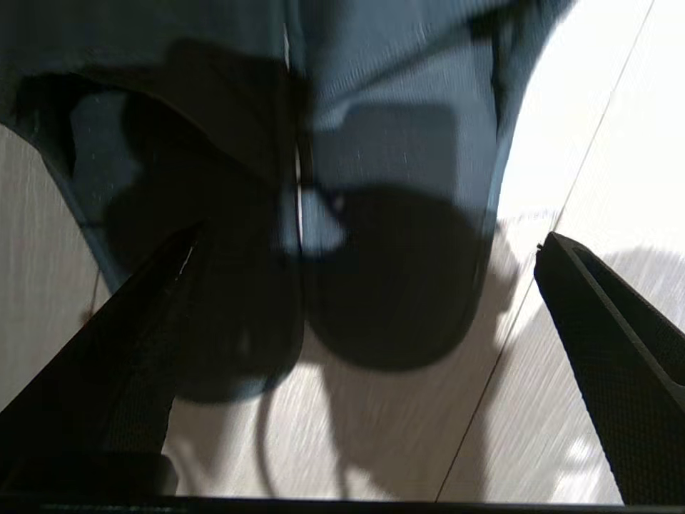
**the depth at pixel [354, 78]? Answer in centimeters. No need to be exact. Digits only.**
17

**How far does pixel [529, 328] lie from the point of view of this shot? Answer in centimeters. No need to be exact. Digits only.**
23

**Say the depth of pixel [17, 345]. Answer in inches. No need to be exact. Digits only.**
8

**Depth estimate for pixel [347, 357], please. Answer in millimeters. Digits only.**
220

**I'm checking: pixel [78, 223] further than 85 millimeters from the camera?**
Yes.

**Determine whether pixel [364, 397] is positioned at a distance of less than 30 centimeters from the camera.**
Yes.

